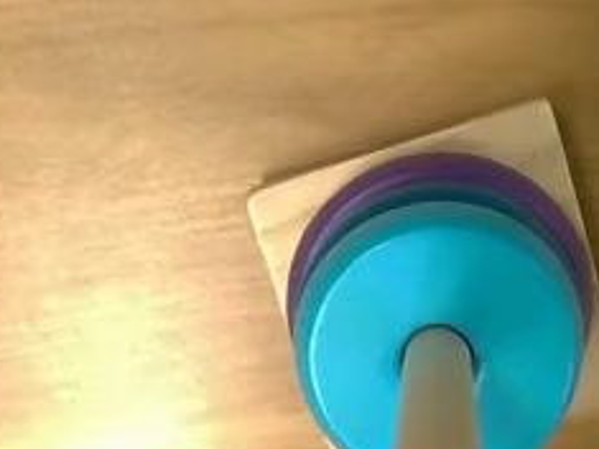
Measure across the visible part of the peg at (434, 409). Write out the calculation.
Physical size ≈ 1.3 cm
Edge pixels: (401, 409), (475, 409)
Apparent size = 475 - 401 = 74 px
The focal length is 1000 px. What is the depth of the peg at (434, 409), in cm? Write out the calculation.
Depth = focal length · physical size / apparent size = 1000 · 1.3 / 74 = 17.6 cm
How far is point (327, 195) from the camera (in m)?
0.262
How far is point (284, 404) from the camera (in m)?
0.302
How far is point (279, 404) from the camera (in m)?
0.303
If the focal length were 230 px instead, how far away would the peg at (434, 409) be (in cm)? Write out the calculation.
Depth = focal length · physical size / apparent size = 230 · 1.3 / 74 = 4.0 cm
